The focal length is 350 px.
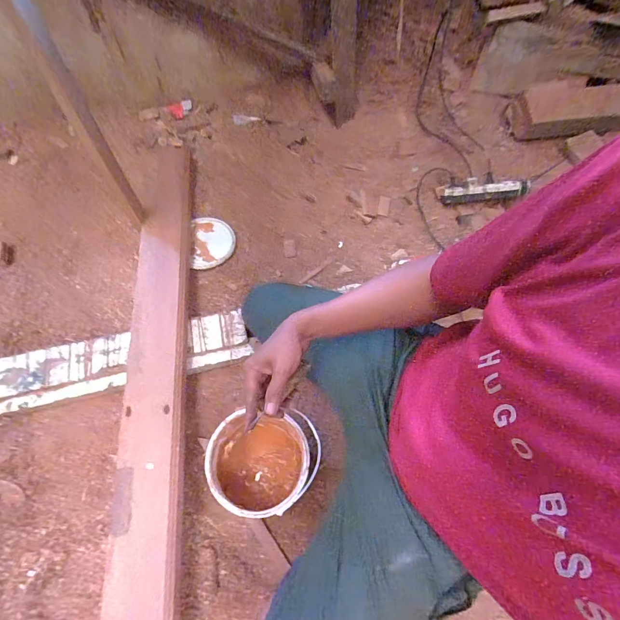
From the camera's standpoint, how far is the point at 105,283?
0.98 meters

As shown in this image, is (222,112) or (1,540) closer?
(1,540)

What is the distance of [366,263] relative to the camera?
105.2 cm

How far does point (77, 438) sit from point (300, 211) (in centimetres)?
86.7

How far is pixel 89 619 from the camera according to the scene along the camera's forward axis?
2.232 ft

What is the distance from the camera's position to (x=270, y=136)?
1353mm

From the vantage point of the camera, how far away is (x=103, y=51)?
1209 millimetres

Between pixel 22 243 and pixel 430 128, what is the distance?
139.0cm

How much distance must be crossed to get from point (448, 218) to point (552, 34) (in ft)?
2.67

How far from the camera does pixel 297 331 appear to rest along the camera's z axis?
493 mm

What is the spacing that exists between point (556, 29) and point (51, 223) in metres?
1.84

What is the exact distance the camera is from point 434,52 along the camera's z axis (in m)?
1.24

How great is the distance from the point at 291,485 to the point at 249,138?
3.920 ft

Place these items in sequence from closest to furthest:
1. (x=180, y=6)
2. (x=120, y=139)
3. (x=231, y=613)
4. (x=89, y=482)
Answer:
(x=231, y=613) < (x=89, y=482) < (x=180, y=6) < (x=120, y=139)

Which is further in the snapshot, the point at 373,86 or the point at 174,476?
the point at 373,86

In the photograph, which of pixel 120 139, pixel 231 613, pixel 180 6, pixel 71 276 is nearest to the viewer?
pixel 231 613

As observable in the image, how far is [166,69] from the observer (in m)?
1.29

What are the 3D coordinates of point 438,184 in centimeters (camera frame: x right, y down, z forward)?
(43.5, -42.2, 117.5)

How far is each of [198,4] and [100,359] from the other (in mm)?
1171

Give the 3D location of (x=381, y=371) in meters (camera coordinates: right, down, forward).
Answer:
(0.119, 0.103, 0.581)

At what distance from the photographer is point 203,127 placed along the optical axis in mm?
1304

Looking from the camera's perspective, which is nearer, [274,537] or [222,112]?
[274,537]

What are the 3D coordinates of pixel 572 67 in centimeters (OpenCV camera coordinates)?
(99.2, -91.4, 131.4)
